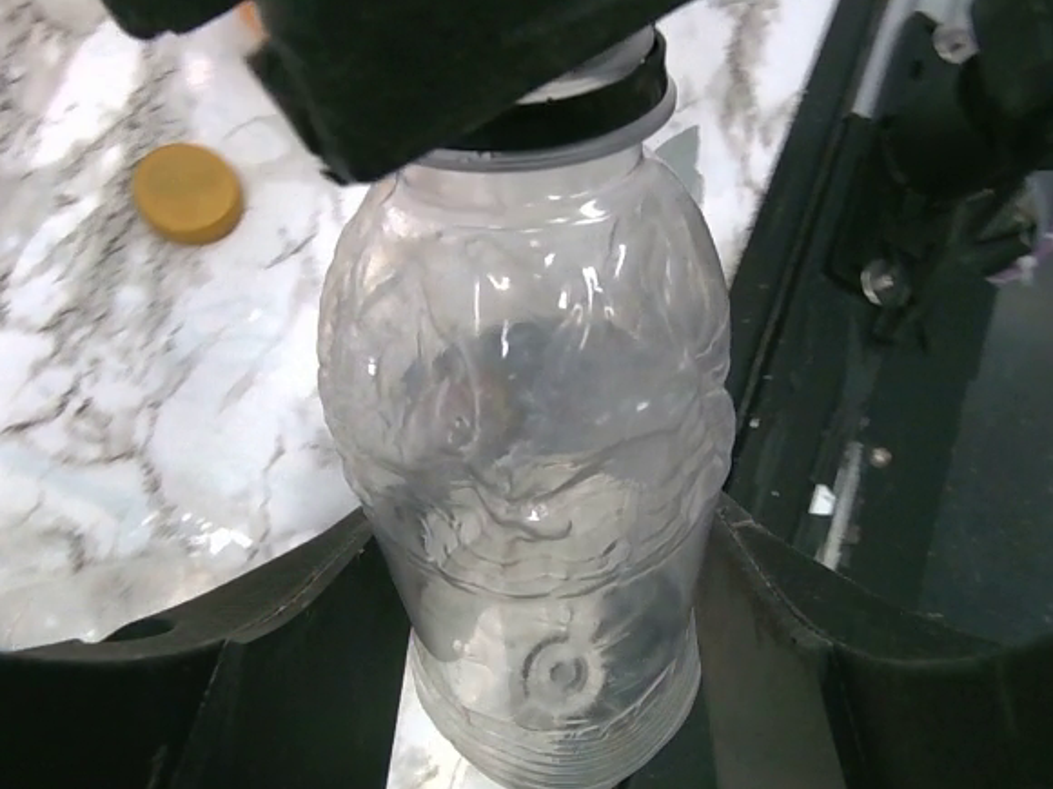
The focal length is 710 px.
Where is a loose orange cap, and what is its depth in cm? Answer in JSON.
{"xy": [187, 193], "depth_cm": 28.3}
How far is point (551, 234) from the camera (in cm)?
7.9
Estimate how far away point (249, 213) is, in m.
0.300
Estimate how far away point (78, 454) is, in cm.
26.6
